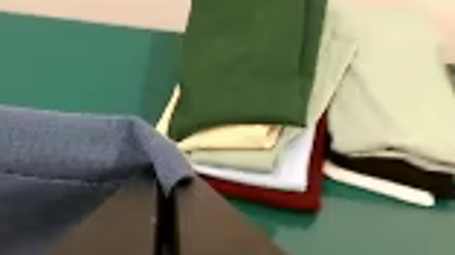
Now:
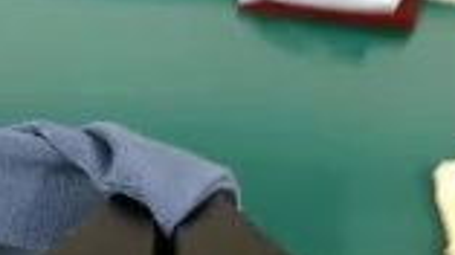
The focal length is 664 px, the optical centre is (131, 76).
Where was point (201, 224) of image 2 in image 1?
on the gripper
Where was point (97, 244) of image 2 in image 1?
on the gripper
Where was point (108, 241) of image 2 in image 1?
on the gripper
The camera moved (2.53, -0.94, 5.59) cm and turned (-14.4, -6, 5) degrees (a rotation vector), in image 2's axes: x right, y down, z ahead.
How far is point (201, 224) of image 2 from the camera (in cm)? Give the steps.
Same point in image 1: it moves with the camera, so can't triangulate
Estimated depth ≈ 13.1 cm
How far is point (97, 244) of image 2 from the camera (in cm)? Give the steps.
Same point in image 1: it moves with the camera, so can't triangulate
Estimated depth ≈ 11.9 cm
